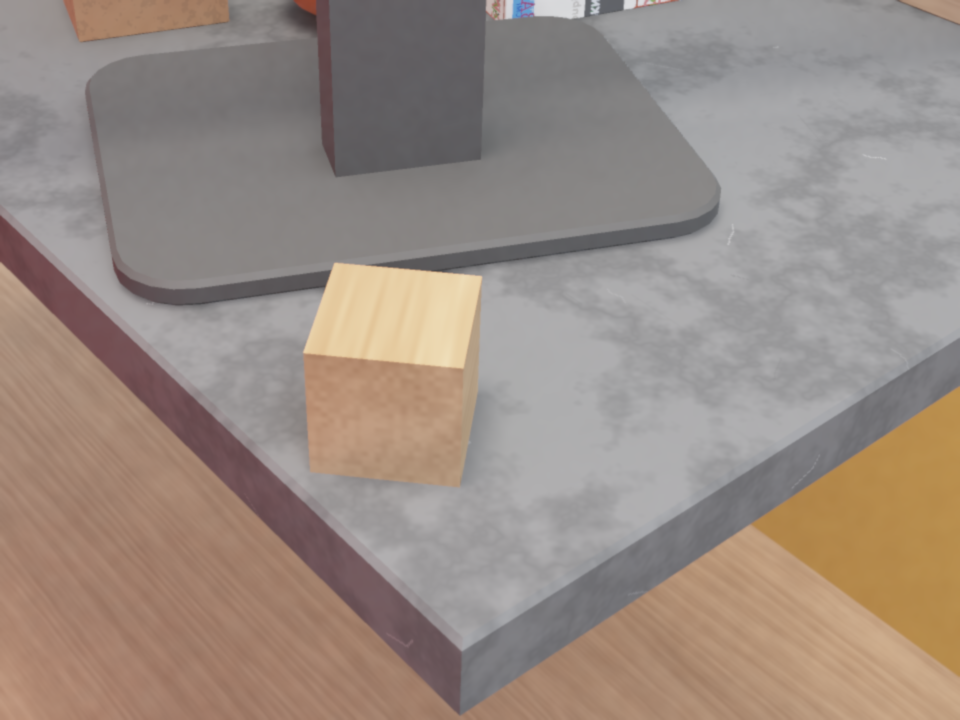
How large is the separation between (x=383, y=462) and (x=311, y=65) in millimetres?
241

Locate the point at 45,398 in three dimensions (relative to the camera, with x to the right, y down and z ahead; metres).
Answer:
(-0.509, 0.045, 1.710)

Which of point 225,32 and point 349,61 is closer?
point 349,61

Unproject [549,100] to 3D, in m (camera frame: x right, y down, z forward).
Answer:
(0.028, -0.103, 0.581)

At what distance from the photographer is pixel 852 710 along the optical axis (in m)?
1.39

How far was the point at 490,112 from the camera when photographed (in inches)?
22.49

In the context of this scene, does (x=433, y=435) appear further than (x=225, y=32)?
No

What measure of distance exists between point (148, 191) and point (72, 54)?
13.7cm

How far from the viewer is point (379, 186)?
526 mm

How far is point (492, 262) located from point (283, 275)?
7.3 centimetres

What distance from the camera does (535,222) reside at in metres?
0.51

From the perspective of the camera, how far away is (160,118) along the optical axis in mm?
560

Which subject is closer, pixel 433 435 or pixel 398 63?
pixel 433 435

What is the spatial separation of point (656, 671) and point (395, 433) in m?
1.06

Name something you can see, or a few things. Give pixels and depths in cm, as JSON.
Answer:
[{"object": "block", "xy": [393, 374], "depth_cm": 39.4}]

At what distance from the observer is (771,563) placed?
153.4cm

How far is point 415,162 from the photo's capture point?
1.756 ft

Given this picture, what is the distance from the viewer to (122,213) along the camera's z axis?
0.51 metres
